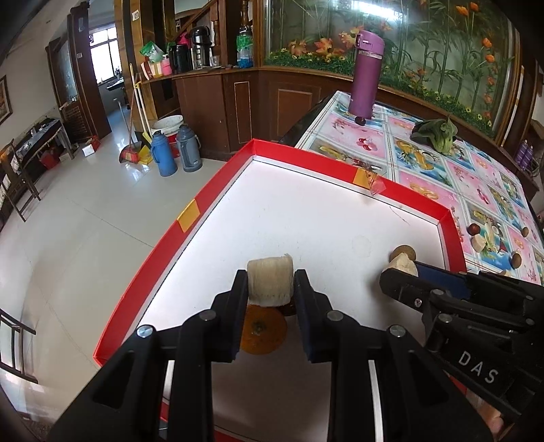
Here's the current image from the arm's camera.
In this image, which is closer: the surface at (x=113, y=235) or the surface at (x=196, y=261)?

The surface at (x=196, y=261).

distance from the orange slice at pixel (x=261, y=329) to the surface at (x=124, y=271) (centimetres)?

About 117.6 centimeters.

Tell me the depth offset from the orange slice at pixel (x=261, y=329) to the surface at (x=339, y=213). Answer in centimetres.

About 9.8 centimeters.

Estimate depth: the surface at (x=129, y=245). Answer in centimetres.

About 105.2 centimeters.

Identify whichever of the surface at (x=360, y=75) and the surface at (x=119, y=237) lies farther from the camera.

The surface at (x=119, y=237).

Guess how far the surface at (x=124, y=271) is from the lens. Answer in centimetres.

About 94.0 centimeters.

